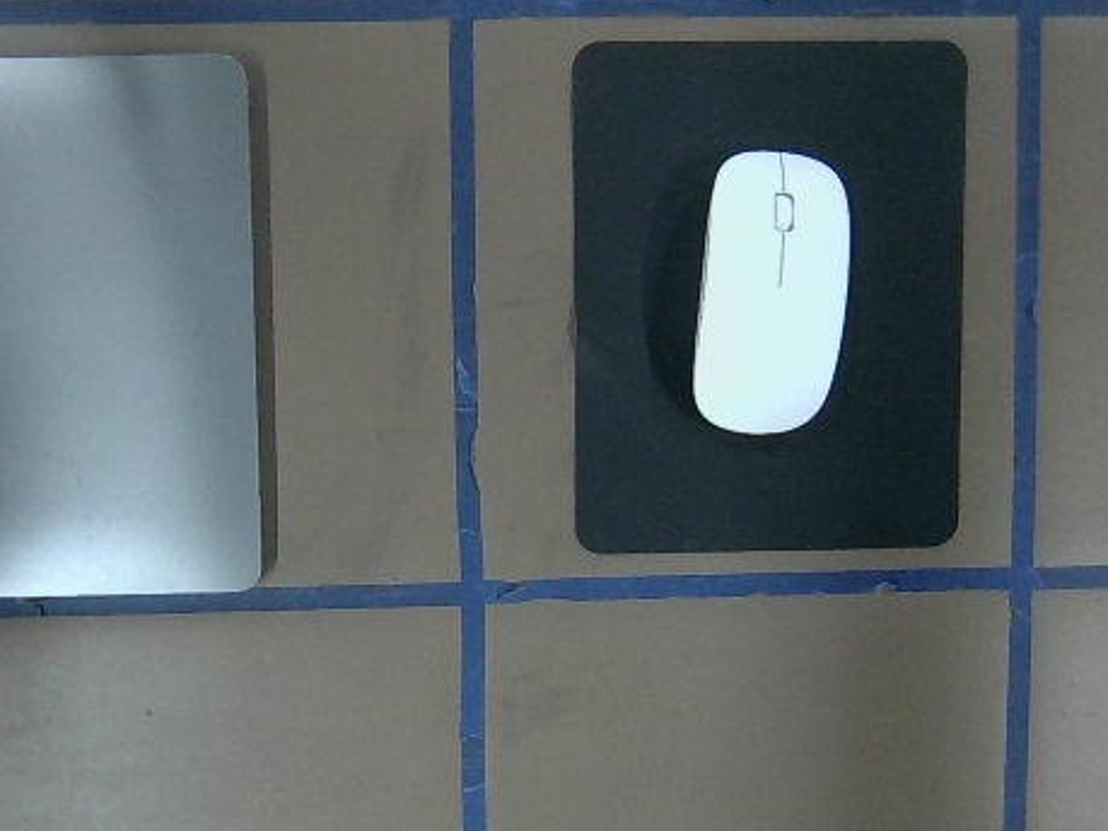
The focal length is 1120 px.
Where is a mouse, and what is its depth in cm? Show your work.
Location: (778, 223)
Edge pixels: (760, 433), (786, 154)
Size in pixels = √((786 − 760)² + (433 − 154)²) = 280 px
Real size ≈ 11.1 cm
Depth = focal length × real size ÷ size in pixels = 1120 × 11.1 ÷ 280 = 44.4 cm
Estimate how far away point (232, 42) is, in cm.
45.2
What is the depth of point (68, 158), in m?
0.449
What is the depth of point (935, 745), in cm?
49.2
